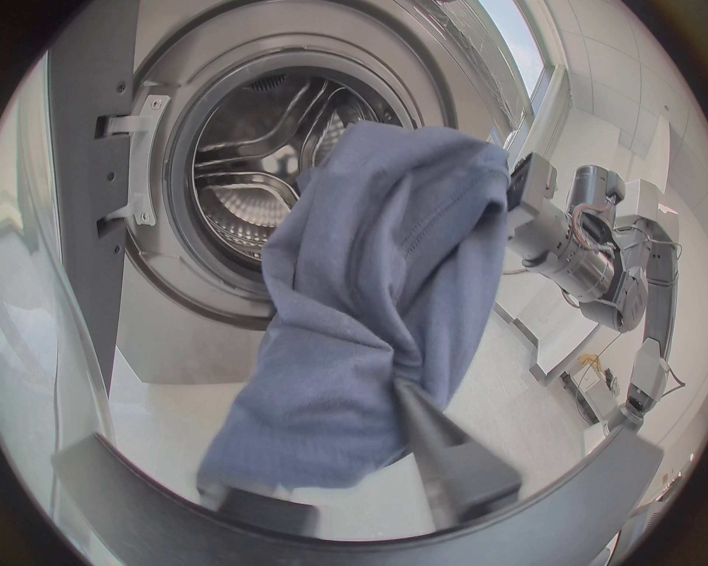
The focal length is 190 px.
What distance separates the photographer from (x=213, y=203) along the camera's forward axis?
38.2 cm

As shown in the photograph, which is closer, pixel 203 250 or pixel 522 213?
pixel 522 213

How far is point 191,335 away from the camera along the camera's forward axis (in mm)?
239

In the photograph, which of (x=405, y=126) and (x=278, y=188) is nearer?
(x=405, y=126)

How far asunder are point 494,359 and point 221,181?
1644 millimetres

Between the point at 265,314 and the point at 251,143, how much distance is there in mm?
367

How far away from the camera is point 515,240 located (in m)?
0.121

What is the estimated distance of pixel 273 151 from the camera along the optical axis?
359 mm

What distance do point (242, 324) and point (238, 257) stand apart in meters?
0.107

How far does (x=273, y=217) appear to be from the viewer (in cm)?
47.8

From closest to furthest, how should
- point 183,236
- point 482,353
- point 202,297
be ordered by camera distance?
point 183,236 < point 202,297 < point 482,353

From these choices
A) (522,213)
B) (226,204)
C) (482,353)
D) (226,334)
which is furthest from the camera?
(482,353)

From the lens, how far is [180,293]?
0.650ft

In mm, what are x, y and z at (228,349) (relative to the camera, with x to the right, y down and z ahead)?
(-228, 122, 298)

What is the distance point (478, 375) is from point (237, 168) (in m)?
1.322

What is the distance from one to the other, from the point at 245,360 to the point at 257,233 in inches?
13.07

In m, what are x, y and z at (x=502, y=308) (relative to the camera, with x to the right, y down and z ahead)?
(1.735, 0.296, 1.879)

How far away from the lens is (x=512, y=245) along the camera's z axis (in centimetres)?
12.7

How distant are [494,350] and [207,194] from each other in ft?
5.736

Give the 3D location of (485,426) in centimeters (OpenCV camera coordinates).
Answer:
(56.7, 61.9, 59.7)

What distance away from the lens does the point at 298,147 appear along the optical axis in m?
0.376

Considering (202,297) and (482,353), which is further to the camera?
(482,353)

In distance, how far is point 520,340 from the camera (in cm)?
163.7
